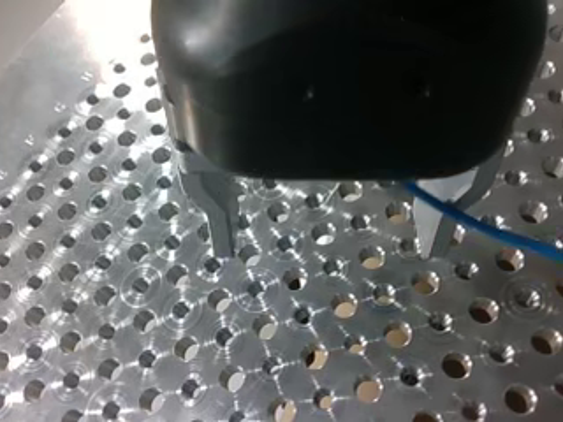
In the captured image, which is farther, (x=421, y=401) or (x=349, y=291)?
(x=349, y=291)

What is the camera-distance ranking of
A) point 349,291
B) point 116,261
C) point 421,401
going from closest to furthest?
point 421,401
point 349,291
point 116,261

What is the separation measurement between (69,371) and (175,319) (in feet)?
0.134

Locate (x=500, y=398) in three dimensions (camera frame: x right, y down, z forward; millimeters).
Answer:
(64, 55, 156)

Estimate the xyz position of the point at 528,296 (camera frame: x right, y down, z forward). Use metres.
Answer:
(0.078, 0.027, 0.168)

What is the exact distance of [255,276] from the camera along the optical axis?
0.623 ft

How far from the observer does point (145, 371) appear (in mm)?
182

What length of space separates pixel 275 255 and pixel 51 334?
0.283ft

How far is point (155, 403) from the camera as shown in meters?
0.176

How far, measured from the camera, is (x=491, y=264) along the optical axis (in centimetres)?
17.5

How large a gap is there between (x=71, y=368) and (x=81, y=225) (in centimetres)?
5.7

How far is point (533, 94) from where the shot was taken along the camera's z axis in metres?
0.201

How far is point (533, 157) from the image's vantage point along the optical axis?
189 millimetres

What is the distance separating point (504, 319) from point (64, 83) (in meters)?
0.216

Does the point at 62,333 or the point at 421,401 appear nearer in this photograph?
the point at 421,401

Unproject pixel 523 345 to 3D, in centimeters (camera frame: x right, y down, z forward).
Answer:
(7.4, 4.1, 16.1)

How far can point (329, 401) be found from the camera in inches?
6.55

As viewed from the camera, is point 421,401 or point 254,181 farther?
point 254,181

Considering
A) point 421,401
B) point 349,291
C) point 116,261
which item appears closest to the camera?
point 421,401

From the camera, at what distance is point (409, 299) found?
175 millimetres

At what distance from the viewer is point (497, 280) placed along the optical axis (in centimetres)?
17.2

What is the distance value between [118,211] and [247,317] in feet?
0.236

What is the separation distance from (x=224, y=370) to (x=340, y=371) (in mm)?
39
